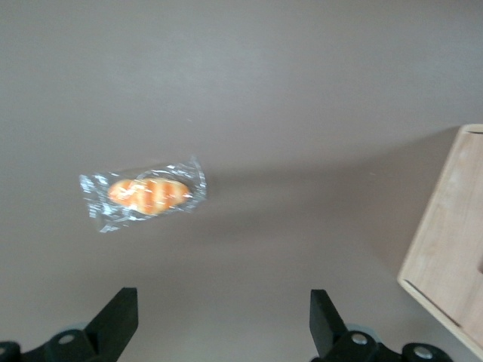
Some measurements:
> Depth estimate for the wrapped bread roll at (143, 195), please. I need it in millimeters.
480 mm
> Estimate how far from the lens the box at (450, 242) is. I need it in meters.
0.51 m
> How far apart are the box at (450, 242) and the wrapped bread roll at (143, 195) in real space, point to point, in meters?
0.53 m
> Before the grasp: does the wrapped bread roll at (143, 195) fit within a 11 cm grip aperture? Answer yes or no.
yes
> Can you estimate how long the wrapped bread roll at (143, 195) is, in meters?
0.13 m
